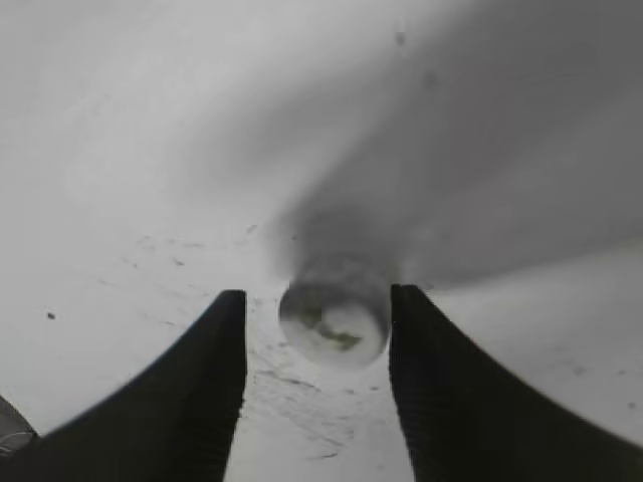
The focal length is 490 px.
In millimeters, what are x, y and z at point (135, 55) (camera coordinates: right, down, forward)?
(-42, -37, 111)

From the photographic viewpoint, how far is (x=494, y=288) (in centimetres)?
13.0

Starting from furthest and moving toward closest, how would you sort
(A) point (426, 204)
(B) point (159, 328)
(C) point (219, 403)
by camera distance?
1. (B) point (159, 328)
2. (A) point (426, 204)
3. (C) point (219, 403)

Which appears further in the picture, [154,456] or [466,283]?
[466,283]

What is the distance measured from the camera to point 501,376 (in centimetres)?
8.1

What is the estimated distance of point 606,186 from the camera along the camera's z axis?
0.11 metres

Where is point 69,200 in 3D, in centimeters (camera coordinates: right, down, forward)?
(-7.1, -0.6, 13.9)

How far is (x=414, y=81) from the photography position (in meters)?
0.10

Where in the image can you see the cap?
[335, 324]

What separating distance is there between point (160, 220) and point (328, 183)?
5.0cm

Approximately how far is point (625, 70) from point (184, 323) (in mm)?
136

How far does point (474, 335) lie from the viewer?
141 millimetres

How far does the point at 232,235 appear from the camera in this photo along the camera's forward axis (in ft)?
0.44

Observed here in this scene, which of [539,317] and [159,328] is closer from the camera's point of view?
[539,317]

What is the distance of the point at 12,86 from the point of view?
0.397ft

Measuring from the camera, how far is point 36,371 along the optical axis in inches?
7.55

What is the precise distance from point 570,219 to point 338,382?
0.09m
